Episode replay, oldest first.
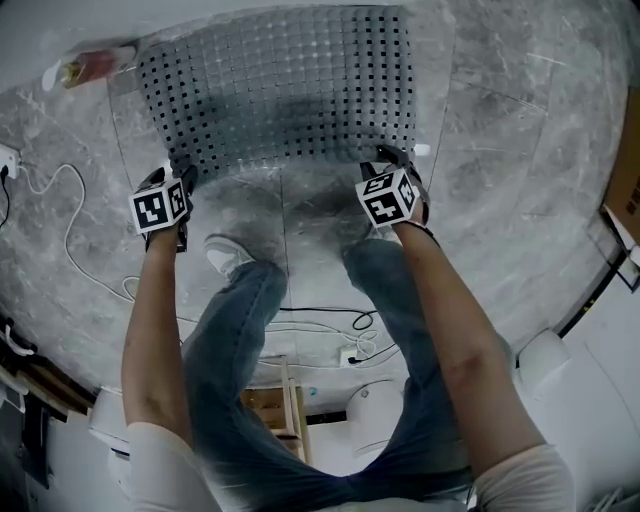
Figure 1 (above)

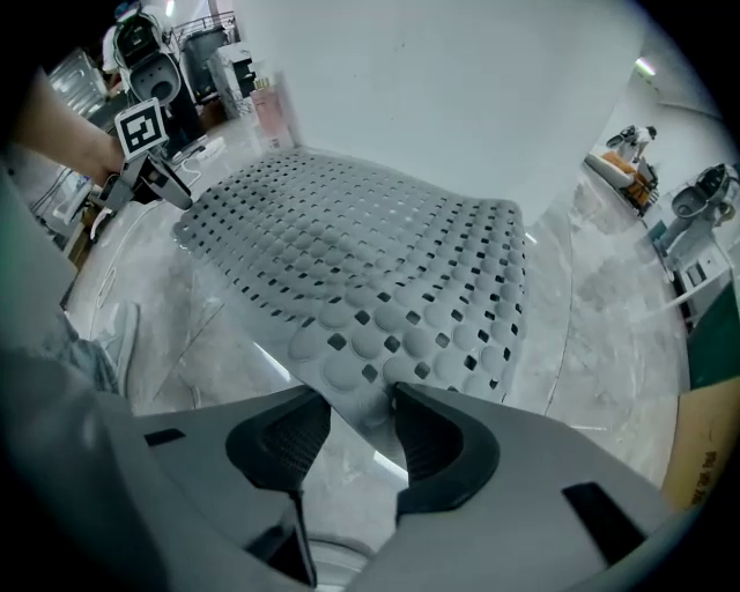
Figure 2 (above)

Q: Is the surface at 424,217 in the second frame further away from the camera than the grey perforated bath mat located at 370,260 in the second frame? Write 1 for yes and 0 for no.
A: 1
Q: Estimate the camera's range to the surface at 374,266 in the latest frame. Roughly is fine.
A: 0.19 m, roughly.
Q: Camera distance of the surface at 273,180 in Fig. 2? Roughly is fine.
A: I'd say 0.29 m.
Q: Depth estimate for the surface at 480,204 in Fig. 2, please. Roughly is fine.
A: The camera is 0.23 m from the surface at 480,204 in Fig. 2.
